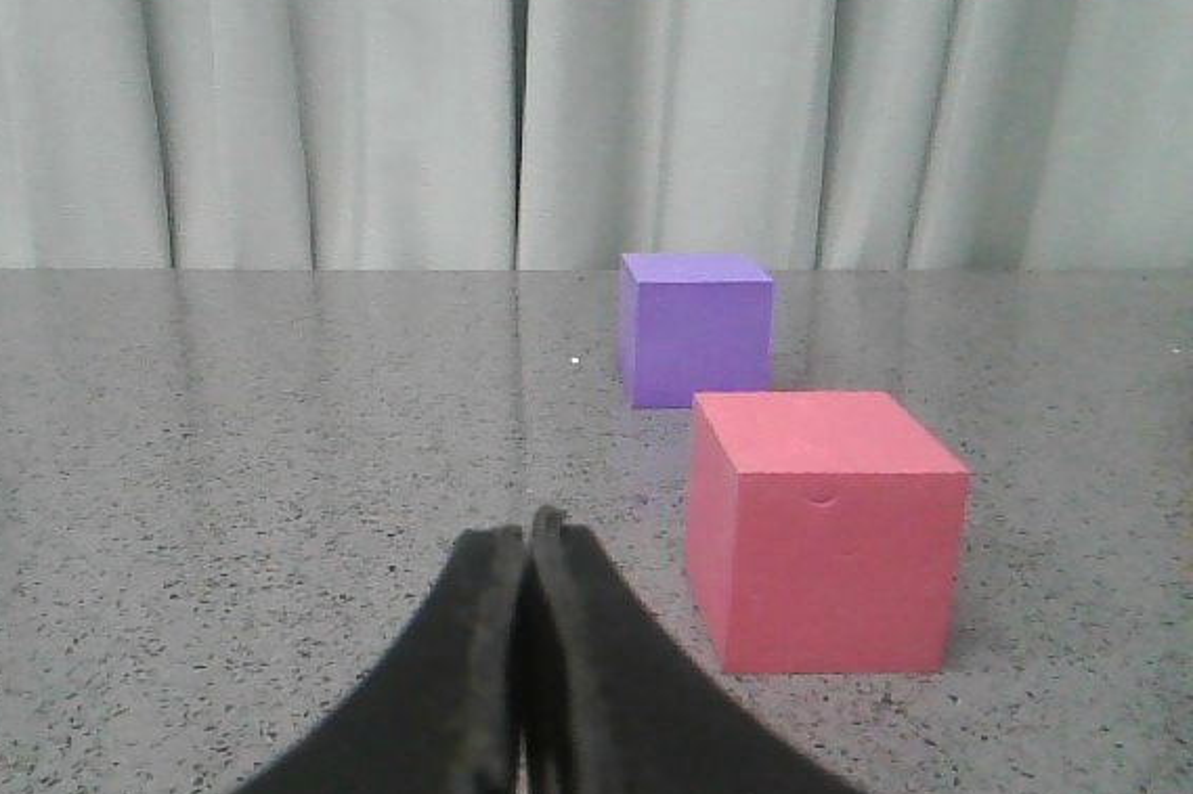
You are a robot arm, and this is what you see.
Query: Tell me: the purple cube at pixel 697,311 or the pink cube at pixel 827,499, which is nearer the camera? Answer in a sentence.
Result: Comparing how far the purple cube at pixel 697,311 and the pink cube at pixel 827,499 are from the camera, the nearer is the pink cube.
Query: Grasp planning: width of the pink cube at pixel 827,499, in inches? Answer in a sentence.
Result: For the pink cube at pixel 827,499, the width is 3.2in.
